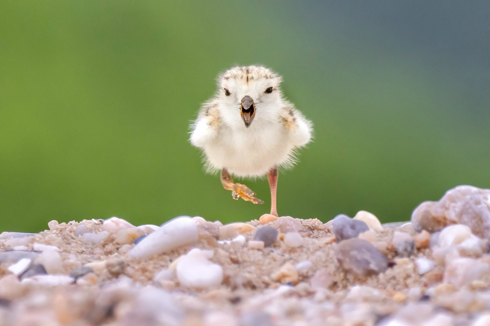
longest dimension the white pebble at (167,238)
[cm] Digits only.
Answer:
2.7
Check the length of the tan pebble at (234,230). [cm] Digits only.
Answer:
1.4
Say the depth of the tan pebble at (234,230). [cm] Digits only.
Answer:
30.7
